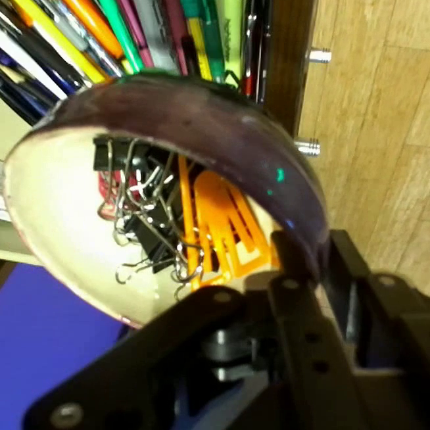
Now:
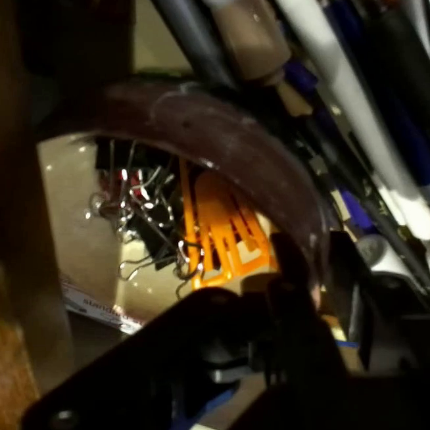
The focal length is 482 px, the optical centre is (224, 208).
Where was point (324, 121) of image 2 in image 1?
[31, 85]
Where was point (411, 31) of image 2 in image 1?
[38, 41]
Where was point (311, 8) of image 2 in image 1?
[0, 37]
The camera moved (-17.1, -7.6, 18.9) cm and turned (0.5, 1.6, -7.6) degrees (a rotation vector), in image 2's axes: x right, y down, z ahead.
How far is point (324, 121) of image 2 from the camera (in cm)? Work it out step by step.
In image 1: (31, 85)
Lens distortion: small
With the camera's turn undone = (31, 85) rotated by (-0.5, -1.6, 7.6) degrees = (34, 63)
Parallax in x = 34 - 324 = -290 px
Pixels from centre = 34 - 224 = -190 px
Depth = (focal length · move right - pixels from centre · move ahead) / parallax = (482 · (-17.1) - (-190) · 18.9) / (-290) = (-8242.2 - (-3591)) / (-290) = -4651.2 / (-290) = 16.0 cm
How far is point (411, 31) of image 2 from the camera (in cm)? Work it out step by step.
In image 1: (38, 41)
Lens distortion: small
With the camera's turn undone = (38, 41) rotated by (-0.5, -1.6, 7.6) degrees = (47, 20)
Parallax in x = 47 - 411 = -364 px
Pixels from centre = 47 - 224 = -177 px
Depth = (focal length · move right - pixels from centre · move ahead) / parallax = (482 · (-17.1) - (-177) · 18.9) / (-364) = (-8242.2 - (-3345.3)) / (-364) = -4896.9 / (-364) = 13.5 cm
